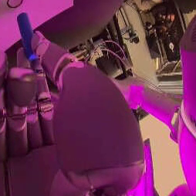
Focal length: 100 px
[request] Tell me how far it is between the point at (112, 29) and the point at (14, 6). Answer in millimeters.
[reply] Looks like 529 millimeters.
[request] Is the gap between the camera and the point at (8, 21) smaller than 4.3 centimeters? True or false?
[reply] False.
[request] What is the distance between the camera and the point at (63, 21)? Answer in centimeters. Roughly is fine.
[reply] 22 centimeters from the camera.
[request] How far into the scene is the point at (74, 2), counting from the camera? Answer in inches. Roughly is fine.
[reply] Looks like 7 inches.
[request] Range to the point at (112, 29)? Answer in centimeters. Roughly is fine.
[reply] I'd estimate 53 centimeters.
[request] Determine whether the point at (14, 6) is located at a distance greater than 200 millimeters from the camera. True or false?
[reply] False.
